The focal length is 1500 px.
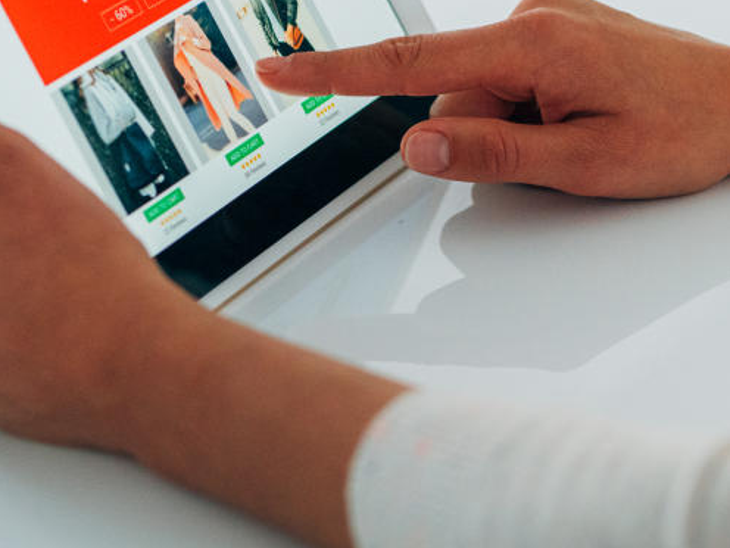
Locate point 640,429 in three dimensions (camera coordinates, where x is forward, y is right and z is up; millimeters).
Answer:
(485, 89, -51)

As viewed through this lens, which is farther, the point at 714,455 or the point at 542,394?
the point at 542,394

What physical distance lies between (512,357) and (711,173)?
0.16 m

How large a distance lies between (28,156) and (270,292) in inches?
5.3

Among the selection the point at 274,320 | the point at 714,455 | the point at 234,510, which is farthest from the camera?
the point at 274,320

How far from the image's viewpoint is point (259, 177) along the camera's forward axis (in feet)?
2.22

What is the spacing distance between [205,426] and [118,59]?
0.18 m

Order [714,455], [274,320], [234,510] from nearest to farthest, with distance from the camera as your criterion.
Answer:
[714,455], [234,510], [274,320]

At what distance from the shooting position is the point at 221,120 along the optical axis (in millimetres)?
659

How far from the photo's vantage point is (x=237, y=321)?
59 centimetres

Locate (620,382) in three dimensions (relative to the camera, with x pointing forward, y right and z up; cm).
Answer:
(58, 10, -4)

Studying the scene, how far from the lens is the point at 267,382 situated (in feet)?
1.77

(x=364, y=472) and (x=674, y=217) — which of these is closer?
(x=364, y=472)

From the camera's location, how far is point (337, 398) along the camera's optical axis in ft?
1.74

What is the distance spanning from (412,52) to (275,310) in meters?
0.13

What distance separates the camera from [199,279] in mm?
649

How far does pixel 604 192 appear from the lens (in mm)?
689

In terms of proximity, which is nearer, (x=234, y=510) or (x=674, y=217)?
(x=234, y=510)

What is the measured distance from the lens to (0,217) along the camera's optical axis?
570 millimetres

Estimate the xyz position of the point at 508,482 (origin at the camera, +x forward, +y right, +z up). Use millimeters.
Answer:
(482, 46, -67)

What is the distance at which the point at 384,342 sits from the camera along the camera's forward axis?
63 cm

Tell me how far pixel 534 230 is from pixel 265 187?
0.12 metres

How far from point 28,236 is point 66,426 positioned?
0.07 meters
